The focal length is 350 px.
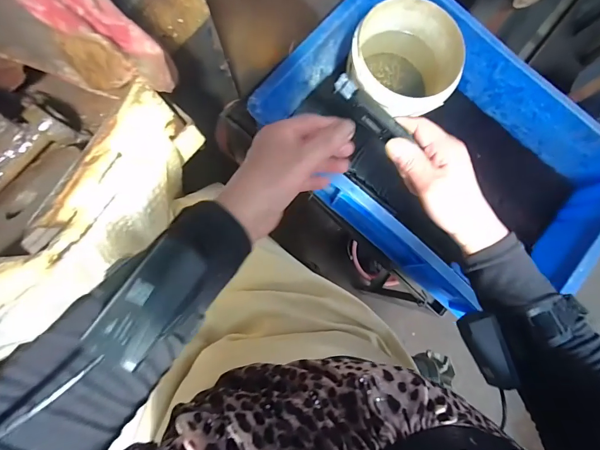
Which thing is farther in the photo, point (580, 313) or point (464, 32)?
point (464, 32)

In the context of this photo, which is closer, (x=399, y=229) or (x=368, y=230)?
(x=399, y=229)

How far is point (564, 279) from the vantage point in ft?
1.613

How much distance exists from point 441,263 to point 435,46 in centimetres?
33.7

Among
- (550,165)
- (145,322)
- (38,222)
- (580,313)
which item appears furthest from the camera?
(550,165)

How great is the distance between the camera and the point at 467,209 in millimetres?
315

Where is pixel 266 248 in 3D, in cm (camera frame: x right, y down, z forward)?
(-4.4, 3.3, 49.1)

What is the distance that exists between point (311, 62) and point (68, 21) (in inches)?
11.74

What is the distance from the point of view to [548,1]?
4.161 ft

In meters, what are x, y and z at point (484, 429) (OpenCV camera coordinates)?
(0.110, 0.121, 0.201)

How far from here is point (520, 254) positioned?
30.8 cm

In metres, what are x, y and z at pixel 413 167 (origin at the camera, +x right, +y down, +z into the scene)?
(0.107, -0.054, 0.322)

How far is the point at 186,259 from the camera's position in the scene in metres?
0.210

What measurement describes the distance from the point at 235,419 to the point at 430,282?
478mm

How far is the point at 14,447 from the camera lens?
0.189 metres

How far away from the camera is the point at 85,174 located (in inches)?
16.51

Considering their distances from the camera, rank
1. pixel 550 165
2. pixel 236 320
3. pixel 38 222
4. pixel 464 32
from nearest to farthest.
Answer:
1. pixel 38 222
2. pixel 236 320
3. pixel 464 32
4. pixel 550 165

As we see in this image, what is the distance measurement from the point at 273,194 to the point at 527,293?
0.239 metres

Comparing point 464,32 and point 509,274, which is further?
point 464,32

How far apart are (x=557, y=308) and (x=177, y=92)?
0.808m

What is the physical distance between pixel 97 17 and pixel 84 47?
7.2cm

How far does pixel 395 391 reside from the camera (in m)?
0.205

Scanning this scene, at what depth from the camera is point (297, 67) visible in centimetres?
51.5
